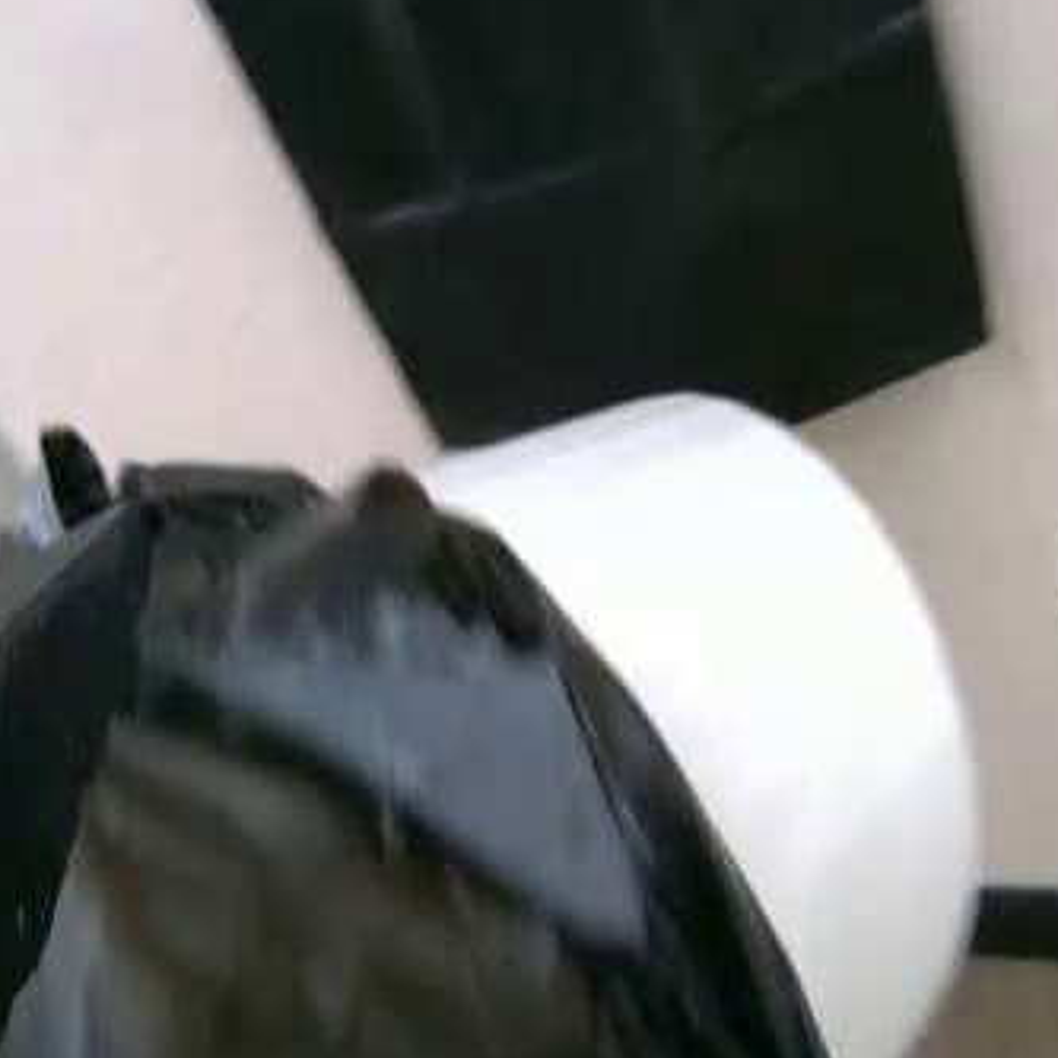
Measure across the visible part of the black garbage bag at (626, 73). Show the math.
Real size ≈ 30.2 cm
Edges: (263, 99), (932, 52)
Size in the image = √((932 - 263)² + (99 - 52)²) = 671 px
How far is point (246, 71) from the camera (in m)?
0.501
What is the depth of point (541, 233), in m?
0.479
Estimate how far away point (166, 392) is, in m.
0.705
